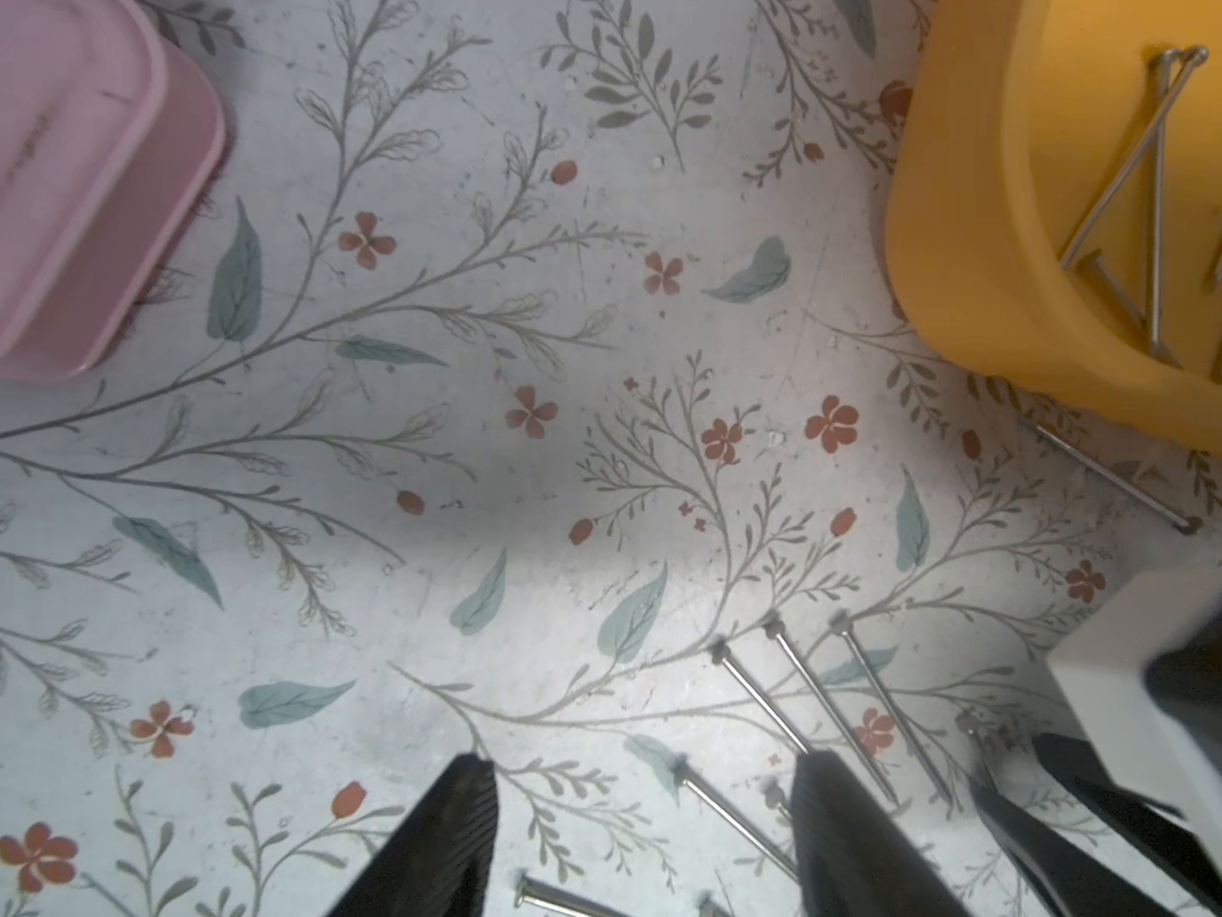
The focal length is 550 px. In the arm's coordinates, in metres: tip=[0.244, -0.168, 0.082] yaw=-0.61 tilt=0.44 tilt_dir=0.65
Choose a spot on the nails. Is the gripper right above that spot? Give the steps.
Nails: at (813, 683)
Where the gripper would land: (603, 636)
Error right in the image ≈ 0.064 m
Error up in the image ≈ -0.015 m
Image right, in the arm's axes = (cos(yaw), sin(yaw)) = (cos(-0.61), sin(-0.61)) = (0.820, -0.573)
Image up, in the arm's axes = (-sin(yaw), cos(yaw)) = (0.573, 0.820)
Move = error right · image right + error up · image up = 0.064 · (0.820, -0.573) + (-0.015) · (0.573, 0.820) = (0.044, -0.049) m
Target = tip + move = (0.244, -0.168) + (0.044, -0.049) = (0.288, -0.217) m
Distance to move = √(0.044² + (-0.049)²) = 0.066 m
Lined up (within 0.02 m)? 0.066 ≥ 0.02, so no
